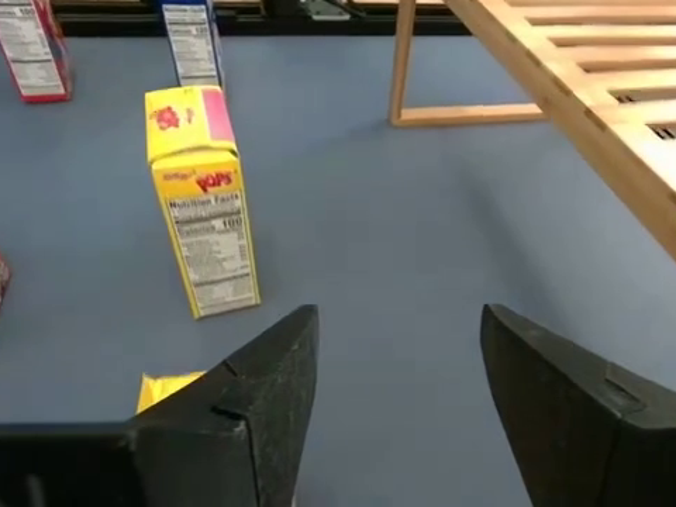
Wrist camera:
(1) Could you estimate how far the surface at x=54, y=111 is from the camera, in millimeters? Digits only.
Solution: 471
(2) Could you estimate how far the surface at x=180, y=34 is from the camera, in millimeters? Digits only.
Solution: 437
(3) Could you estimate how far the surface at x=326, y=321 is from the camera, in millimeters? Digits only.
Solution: 308
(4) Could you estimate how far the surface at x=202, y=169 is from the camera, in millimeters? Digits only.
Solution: 231
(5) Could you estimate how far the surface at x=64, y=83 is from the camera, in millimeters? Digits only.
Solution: 474
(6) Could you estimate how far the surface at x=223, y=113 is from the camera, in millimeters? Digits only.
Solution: 255
